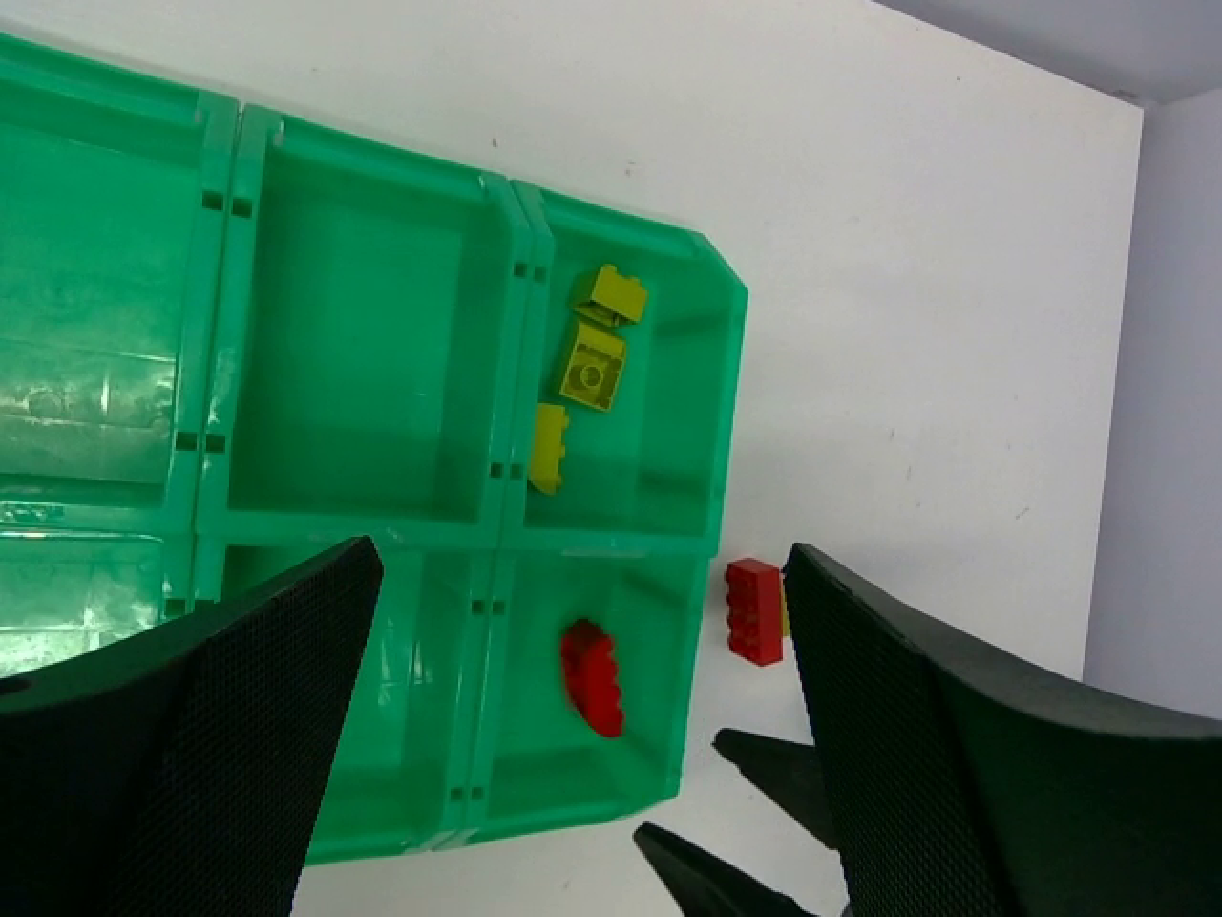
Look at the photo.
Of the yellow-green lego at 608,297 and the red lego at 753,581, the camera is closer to the yellow-green lego.
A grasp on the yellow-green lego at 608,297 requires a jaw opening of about 4 cm.
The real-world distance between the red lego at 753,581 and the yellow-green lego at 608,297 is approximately 20 cm.
